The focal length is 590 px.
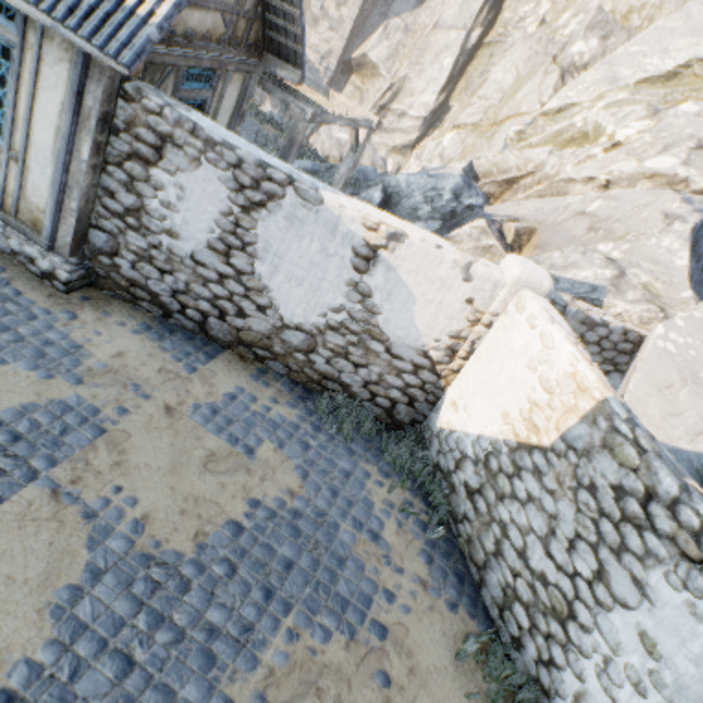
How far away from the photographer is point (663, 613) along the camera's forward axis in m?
5.57

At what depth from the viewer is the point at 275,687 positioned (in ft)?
17.5

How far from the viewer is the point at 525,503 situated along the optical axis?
290 inches

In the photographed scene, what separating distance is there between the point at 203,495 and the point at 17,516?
6.52 ft

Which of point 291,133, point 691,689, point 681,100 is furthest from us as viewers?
point 681,100

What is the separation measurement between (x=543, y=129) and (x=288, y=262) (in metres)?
21.0

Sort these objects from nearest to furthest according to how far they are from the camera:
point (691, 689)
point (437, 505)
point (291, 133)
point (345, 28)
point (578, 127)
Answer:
point (691, 689)
point (437, 505)
point (291, 133)
point (578, 127)
point (345, 28)

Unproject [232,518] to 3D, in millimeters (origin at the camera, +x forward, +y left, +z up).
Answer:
(6715, 1409, -1976)

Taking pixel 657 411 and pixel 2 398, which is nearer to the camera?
pixel 2 398

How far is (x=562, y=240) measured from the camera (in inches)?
573

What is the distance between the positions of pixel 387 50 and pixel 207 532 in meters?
37.1

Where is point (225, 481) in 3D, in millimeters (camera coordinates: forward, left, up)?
(7125, 1581, -1632)

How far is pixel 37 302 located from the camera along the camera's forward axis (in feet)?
26.9

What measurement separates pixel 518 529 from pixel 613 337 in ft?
12.7

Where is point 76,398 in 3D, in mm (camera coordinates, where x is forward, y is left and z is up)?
(7091, 3425, -602)

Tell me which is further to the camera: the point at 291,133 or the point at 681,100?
the point at 681,100

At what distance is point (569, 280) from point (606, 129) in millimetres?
8332

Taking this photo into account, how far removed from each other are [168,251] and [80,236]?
133 centimetres

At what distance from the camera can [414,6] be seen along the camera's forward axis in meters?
37.7

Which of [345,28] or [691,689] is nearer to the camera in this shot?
[691,689]

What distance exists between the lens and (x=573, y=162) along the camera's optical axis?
17.2 metres

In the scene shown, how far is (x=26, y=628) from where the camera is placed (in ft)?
15.5

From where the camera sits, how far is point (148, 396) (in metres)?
7.70
